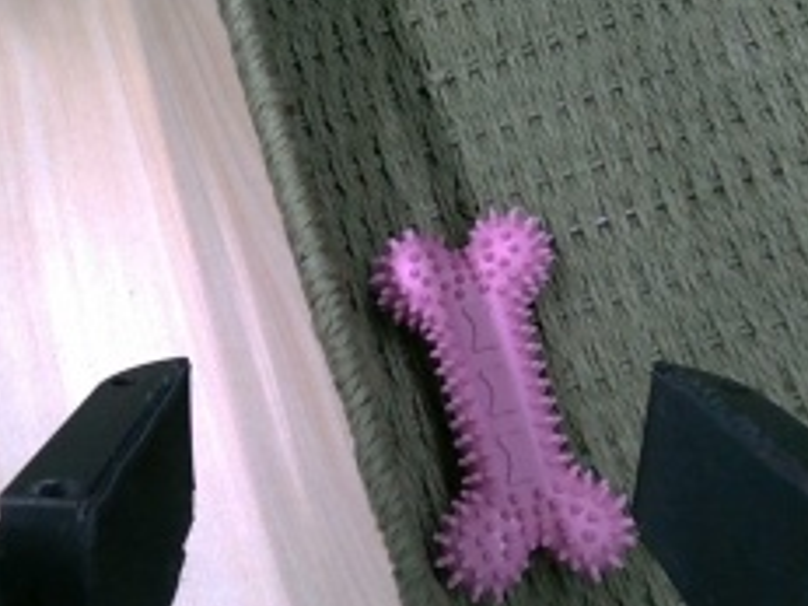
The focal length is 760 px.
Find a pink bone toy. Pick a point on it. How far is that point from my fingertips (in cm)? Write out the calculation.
Where the fingertips would meet: at (401, 397), depth ≈ 11.2 cm
Pink bone toy: at (498, 404), depth ≈ 22.7 cm
Ahead = object depth - fingertip depth = 22.7 - 11.2 = 11.5 cm
Right of the fingertips ≈ 3.8 cm
Down from the fingertips ≈ 0.9 cm
Straight-line distance = √(ahead² + right² + down²) = √(11.5² + 3.8² + 0.9²) = 12.1 cm
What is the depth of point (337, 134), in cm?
28.3
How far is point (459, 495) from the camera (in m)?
0.249
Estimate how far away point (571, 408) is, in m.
0.253
